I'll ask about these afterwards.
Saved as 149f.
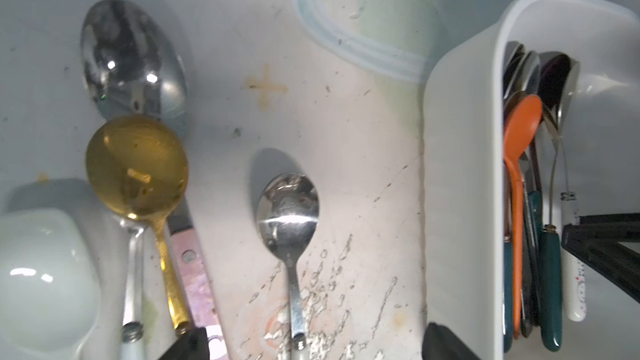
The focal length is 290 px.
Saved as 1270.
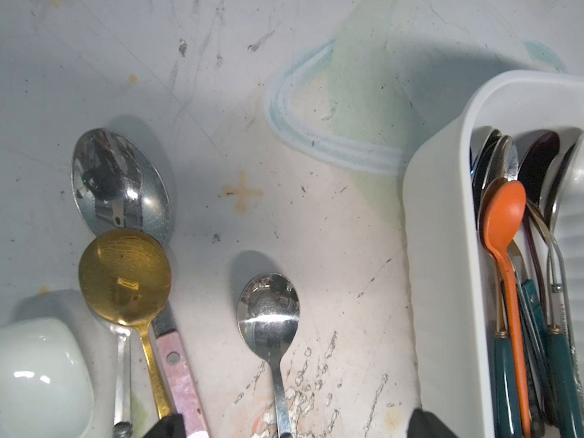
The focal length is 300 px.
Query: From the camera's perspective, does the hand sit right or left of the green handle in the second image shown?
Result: left
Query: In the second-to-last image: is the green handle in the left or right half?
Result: right
